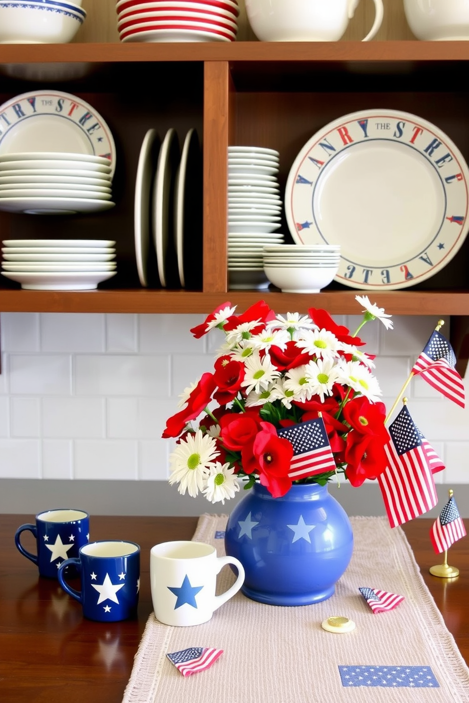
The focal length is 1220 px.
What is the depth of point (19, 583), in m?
1.85
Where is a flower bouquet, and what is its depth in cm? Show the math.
Pixel: (278, 403)
Edge pixels: (171, 458), (390, 327)
Span in pixels = sqrt((390 - 171)^2 + (458 - 327)^2) = 255 px
Physical span ≈ 34.7 cm
Depth = focal length * physical span / span in pixels = 1220 * 34.7 / 255 = 166.0 cm
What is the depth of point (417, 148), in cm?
218.3
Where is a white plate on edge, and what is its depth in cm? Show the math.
Pixel: (188, 212)
Edge pixels: (188, 287), (190, 129)
Span in pixels = sqrt((190 - 188)^2 + (287 - 129)^2) = 158 px
Physical span ≈ 28.3 cm
Depth = focal length * physical span / span in pixels = 1220 * 28.3 / 158 = 218.5 cm
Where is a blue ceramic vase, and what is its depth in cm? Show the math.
Pixel: (290, 544)
Edge pixels: (228, 521), (347, 564)
Span in pixels = sqrt((347 - 228)^2 + (564 - 521)^2) = 127 px
Physical span ≈ 17.6 cm
Depth = focal length * physical span / span in pixels = 1220 * 17.6 / 127 = 169.1 cm
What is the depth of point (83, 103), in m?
2.23
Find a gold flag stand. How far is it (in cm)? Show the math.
Pixel: (444, 566)
Edge pixels: (444, 578), (450, 488)
Span in pixels = sqrt((450 - 444)^2 + (578 - 488)^2) = 90 px
Physical span ≈ 13.8 cm
Depth = focal length * physical span / span in pixels = 1220 * 13.8 / 90 = 187.1 cm
